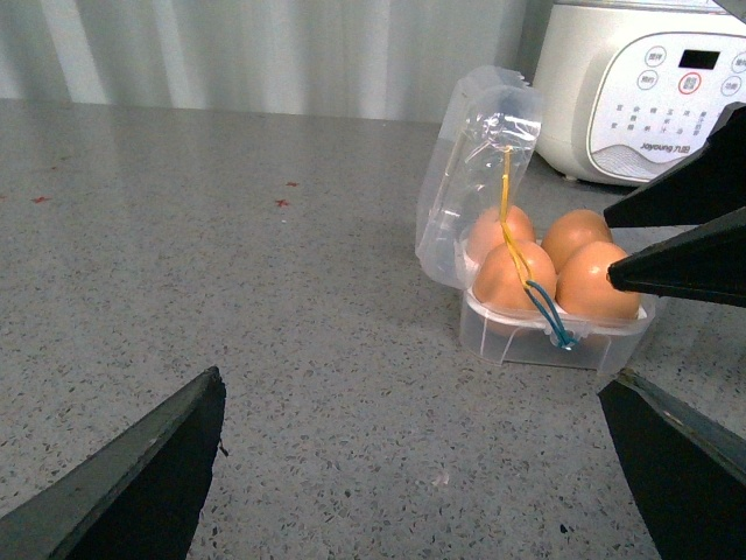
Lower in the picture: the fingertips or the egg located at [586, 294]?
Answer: In the picture, the fingertips appear lower than the egg located at [586, 294].
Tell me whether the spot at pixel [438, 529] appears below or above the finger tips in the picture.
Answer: In the picture, the spot at pixel [438, 529] is below the finger tips.
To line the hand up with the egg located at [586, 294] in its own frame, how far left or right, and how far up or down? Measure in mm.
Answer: Go 98 mm right and 49 mm down.
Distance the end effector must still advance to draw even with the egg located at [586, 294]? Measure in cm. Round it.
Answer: About 12 cm, forward only.
